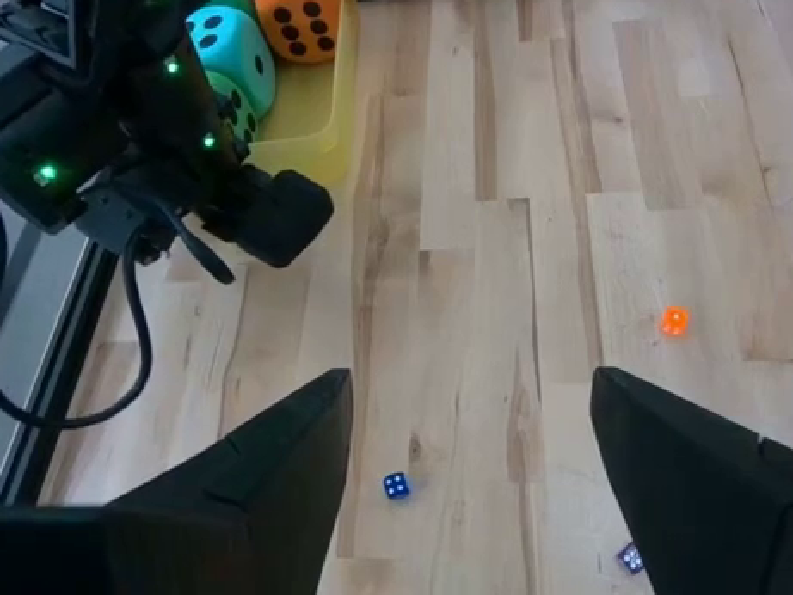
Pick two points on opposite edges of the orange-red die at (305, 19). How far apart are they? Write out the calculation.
Actual size ≈ 7.3 cm
Edges: (260, 19), (338, 19)
Apparent size = 338 − 260 = 78 px
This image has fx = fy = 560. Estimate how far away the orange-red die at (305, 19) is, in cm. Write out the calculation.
Distance = focal length × actual size ÷ apparent size = 560 × 7.3 ÷ 78 = 52.4 cm
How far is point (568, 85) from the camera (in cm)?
49.5
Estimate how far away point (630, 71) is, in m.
0.491
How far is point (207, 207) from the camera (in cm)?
37.6
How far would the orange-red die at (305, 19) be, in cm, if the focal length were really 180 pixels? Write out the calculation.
Distance = focal length × actual size ÷ apparent size = 180 × 7.3 ÷ 78 = 16.8 cm
